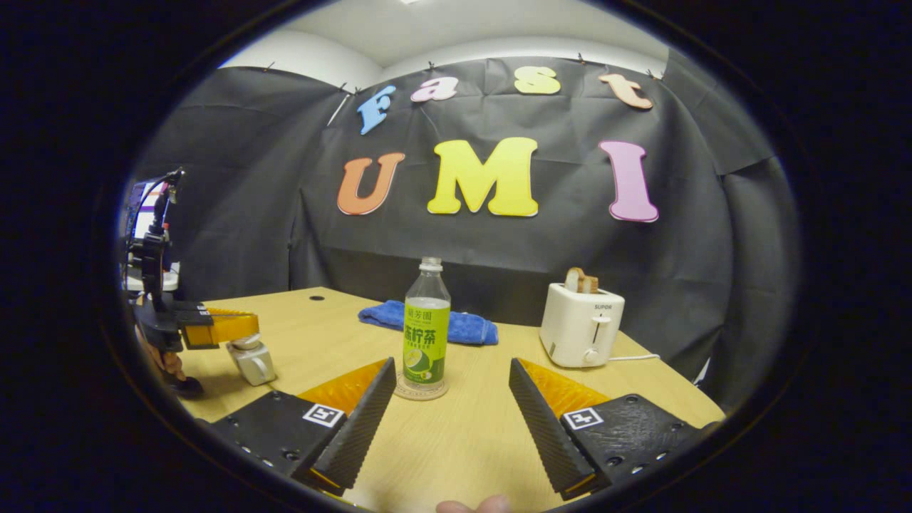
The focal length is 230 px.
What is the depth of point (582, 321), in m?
0.352
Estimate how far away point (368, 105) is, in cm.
97.3
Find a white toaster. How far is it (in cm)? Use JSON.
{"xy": [581, 324], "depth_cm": 35.3}
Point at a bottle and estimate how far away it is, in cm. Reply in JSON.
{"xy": [426, 328], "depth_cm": 27.0}
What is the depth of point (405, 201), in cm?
76.6
